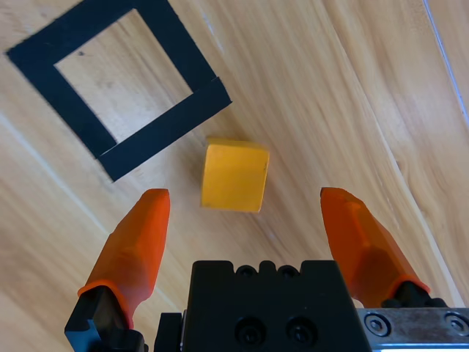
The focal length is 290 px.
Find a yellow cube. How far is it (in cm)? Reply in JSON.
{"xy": [235, 171], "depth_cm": 18.0}
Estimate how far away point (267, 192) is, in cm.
22.5
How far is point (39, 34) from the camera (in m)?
0.177
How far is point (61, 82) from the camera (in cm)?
18.5
